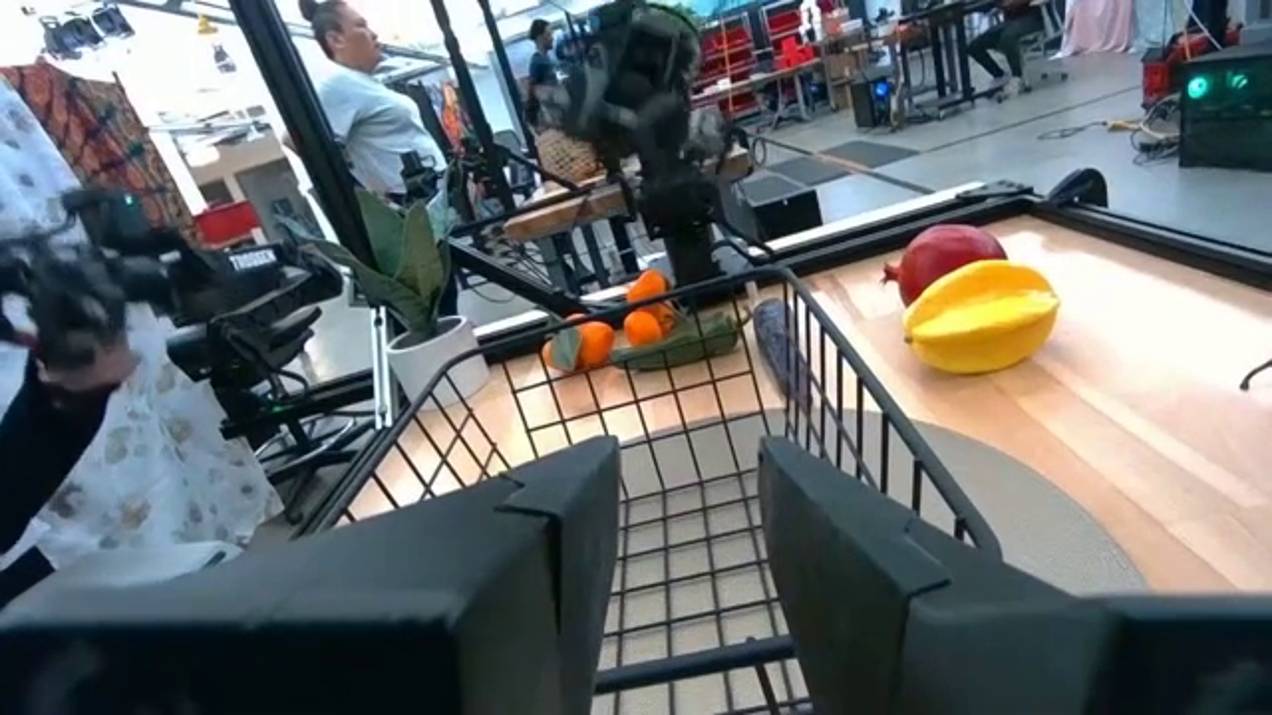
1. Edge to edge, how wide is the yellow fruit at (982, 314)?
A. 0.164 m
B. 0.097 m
B.
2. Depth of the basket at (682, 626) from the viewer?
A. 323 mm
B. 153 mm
A.
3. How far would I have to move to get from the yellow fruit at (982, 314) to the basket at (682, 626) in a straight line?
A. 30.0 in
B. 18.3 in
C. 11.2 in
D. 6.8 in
C.
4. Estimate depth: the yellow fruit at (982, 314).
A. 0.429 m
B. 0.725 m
A.
